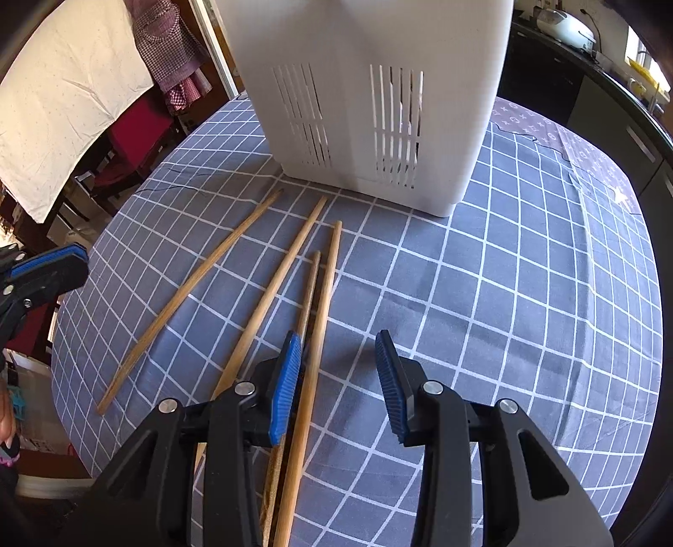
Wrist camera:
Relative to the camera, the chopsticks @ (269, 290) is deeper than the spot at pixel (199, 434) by 8.5 cm.
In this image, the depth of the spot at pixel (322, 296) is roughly 14.2 cm.
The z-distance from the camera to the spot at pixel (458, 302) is 13.2 cm.
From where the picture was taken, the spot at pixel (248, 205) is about 18.4 cm away.
